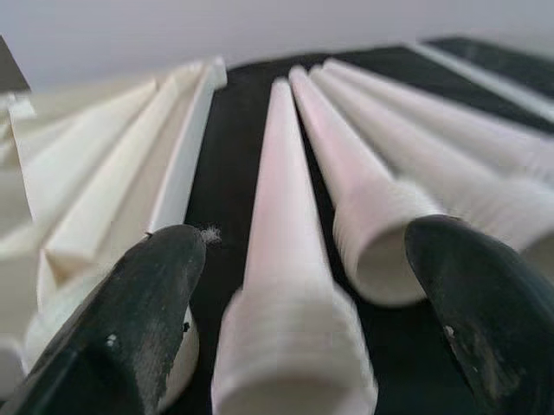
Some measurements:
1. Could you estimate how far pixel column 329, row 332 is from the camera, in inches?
3.8in
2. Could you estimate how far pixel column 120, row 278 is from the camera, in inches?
2.6in
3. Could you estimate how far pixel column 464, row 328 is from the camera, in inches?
2.8in
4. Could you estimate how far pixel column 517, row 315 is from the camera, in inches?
2.5in
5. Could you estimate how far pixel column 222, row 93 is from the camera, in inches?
20.6in
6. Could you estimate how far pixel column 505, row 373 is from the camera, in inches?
2.5in
